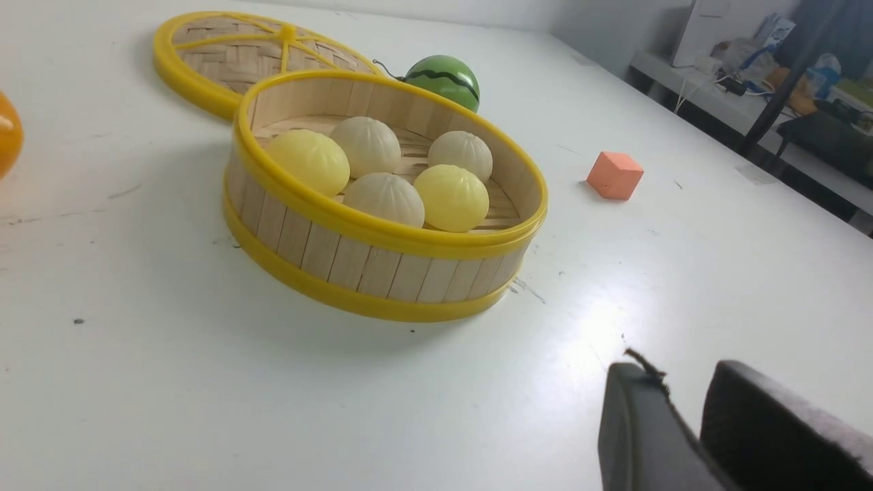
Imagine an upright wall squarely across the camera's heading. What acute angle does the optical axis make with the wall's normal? 33 degrees
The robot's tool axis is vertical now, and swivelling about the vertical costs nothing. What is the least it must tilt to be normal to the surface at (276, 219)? 87 degrees
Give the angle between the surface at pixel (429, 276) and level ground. 86 degrees
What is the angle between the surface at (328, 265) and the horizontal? 88 degrees
